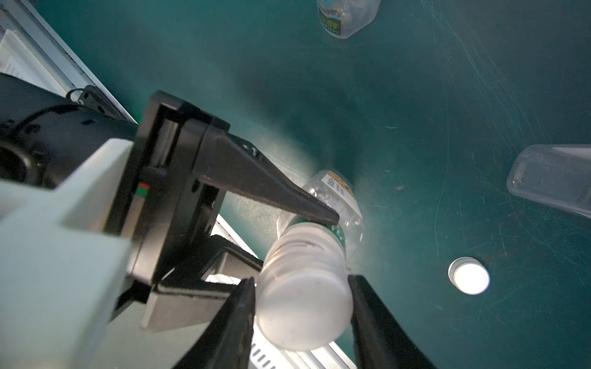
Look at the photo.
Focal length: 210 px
> To narrow the gripper's gap from the bottle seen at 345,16, is a move to the left or to the right needed?
A: left
B: right
B
> Measured from the camera's view, what's the offset of the bottle seen at 345,16 from the small cap seen at 468,274 in left/right, up/down and forward/back?
A: right: 162 millimeters; down: 277 millimeters; back: 34 millimeters
B: right: 162 millimeters; up: 277 millimeters; back: 34 millimeters
C: left: 162 millimeters; up: 277 millimeters; back: 34 millimeters
D: left: 162 millimeters; down: 277 millimeters; back: 34 millimeters
C
